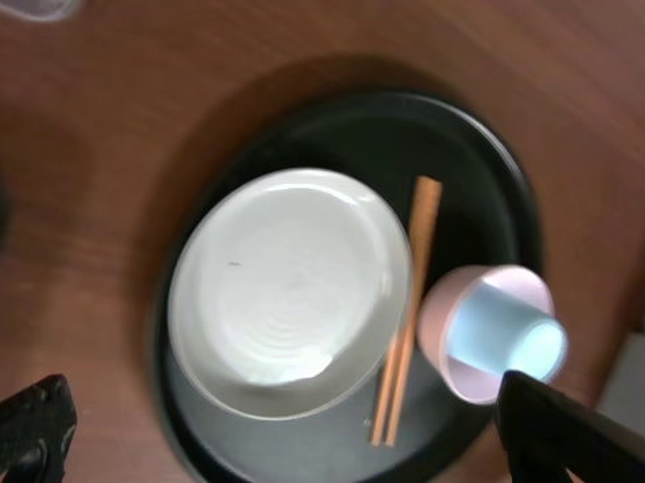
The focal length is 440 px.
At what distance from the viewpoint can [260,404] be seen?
1.067 feet

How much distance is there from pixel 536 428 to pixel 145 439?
0.295m

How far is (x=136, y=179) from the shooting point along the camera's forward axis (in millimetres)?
268

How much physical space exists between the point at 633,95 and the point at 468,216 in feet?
0.820

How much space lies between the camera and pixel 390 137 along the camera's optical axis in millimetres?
343

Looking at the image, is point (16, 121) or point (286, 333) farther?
point (286, 333)

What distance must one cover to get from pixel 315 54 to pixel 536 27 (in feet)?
0.734

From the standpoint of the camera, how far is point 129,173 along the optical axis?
0.265 meters

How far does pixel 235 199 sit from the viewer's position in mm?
286

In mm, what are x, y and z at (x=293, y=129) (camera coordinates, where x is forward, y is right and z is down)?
(302, -21, -78)

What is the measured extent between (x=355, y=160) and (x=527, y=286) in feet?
0.604

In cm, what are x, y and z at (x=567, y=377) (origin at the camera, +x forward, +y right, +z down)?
(52.6, 28.4, 15.9)

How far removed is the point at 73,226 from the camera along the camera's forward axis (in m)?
0.256

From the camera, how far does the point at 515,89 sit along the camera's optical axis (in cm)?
40.3

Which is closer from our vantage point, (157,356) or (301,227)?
(157,356)

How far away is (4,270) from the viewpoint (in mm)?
243

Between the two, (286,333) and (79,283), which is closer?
(79,283)

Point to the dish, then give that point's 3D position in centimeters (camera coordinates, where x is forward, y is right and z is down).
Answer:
[288, 290], at (32.7, -2.6, 3.7)
